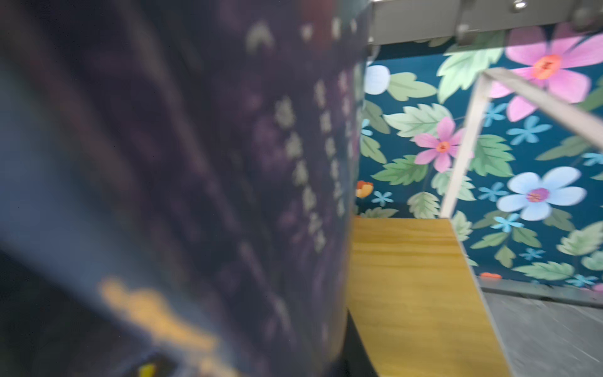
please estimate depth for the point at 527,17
164 mm
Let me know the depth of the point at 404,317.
180 mm
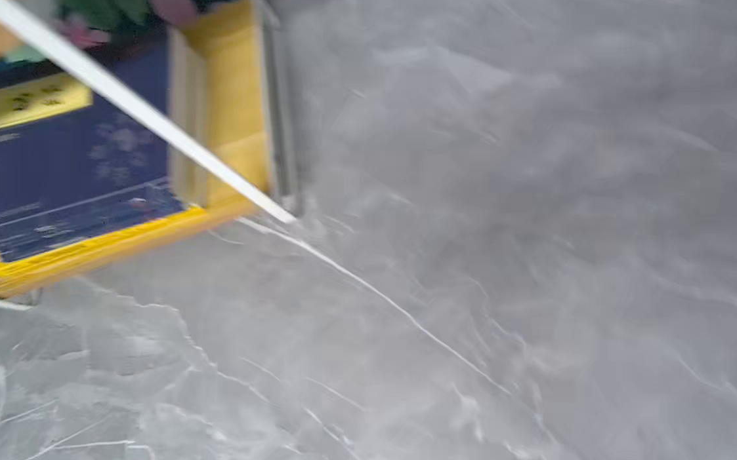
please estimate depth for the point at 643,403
242 mm
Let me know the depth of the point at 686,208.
271 mm
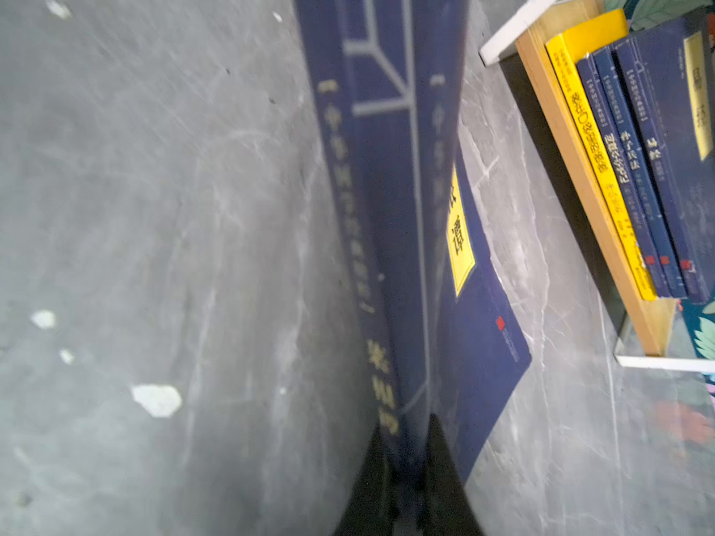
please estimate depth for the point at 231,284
121 mm
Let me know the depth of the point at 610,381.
248 mm
